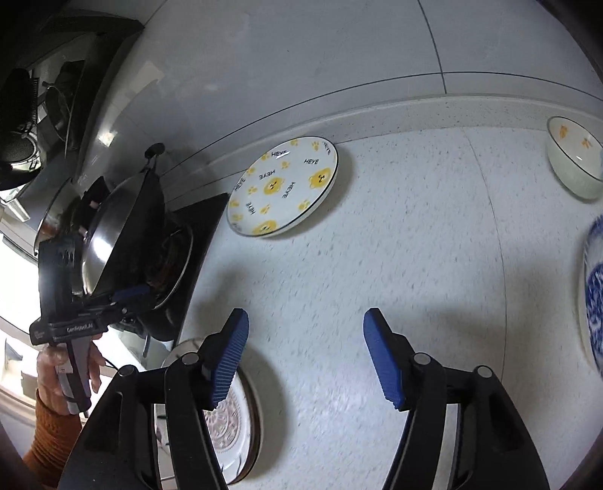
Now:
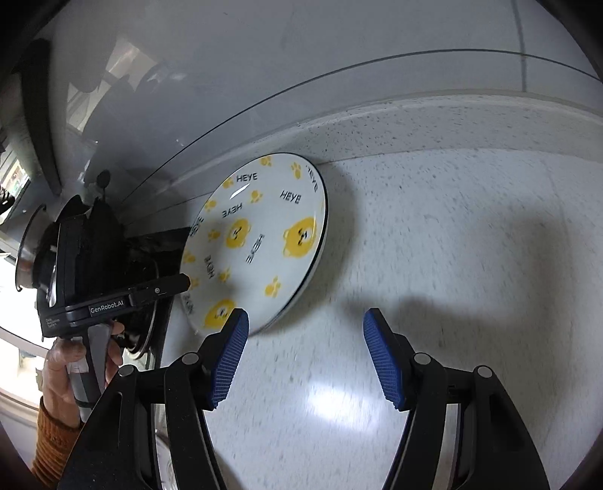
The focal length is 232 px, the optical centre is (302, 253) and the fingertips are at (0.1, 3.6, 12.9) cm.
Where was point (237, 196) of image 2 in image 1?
[271, 165]
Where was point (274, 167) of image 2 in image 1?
[300, 145]
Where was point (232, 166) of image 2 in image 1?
[267, 146]
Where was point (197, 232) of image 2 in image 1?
[240, 188]
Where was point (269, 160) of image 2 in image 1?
[296, 142]
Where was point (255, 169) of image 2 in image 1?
[286, 148]
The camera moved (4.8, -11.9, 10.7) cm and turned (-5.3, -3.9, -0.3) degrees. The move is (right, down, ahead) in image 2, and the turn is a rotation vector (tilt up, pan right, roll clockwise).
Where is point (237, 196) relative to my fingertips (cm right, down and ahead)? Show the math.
In image 1: (271, 165)
Lens distortion: too large to triangulate
Depth by eye ≈ 26.0 cm
Right of the camera ≈ -7.6 cm
Down from the camera ≈ -6.8 cm
From the fingertips = (right, down, depth) - fingertips = (-7.6, -6.8, 26.0) - (0.1, 3.6, 12.9) = (-7.7, -10.4, 13.1) cm
Between the fingers? no
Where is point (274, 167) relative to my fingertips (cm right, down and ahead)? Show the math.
In image 1: (300, 145)
Lens distortion: too large to triangulate
Depth by eye ≈ 22.6 cm
Right of the camera ≈ -2.9 cm
Down from the camera ≈ -8.9 cm
From the fingertips = (right, down, depth) - fingertips = (-2.9, -8.9, 22.6) - (0.1, 3.6, 12.9) = (-3.0, -12.5, 9.7) cm
Between the fingers? no
